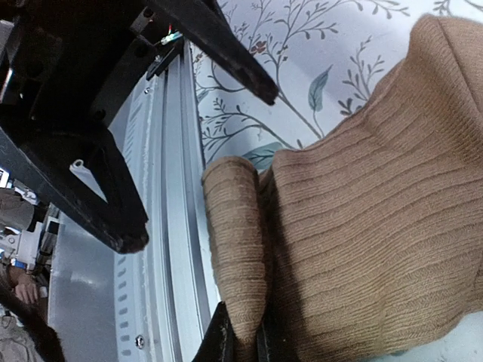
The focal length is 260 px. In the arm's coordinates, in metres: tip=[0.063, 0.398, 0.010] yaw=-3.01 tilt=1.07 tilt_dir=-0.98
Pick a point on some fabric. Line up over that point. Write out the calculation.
Fabric: pixel (370, 213)
Where the gripper would land: (259, 309)
Offset right in the image: about 0.053 m
Offset up in the image: about 0.028 m
Image right, in the arm's axes = (cos(yaw), sin(yaw)) = (cos(-3.01), sin(-3.01)) = (-0.991, -0.131)
Image up, in the arm's axes = (-sin(yaw), cos(yaw)) = (0.131, -0.991)
Move = offset right * image right + offset up * image up = 0.053 * (-0.991, -0.131) + 0.028 * (0.131, -0.991) = (-0.049, -0.035) m
New position = tip + move = (0.063, 0.398) + (-0.049, -0.035) = (0.014, 0.363) m
Distance to move = sqrt((-0.049)^2 + (-0.035)^2) = 0.060 m
Lined up already (within 0.02 m)? 0.060 >= 0.02, so no
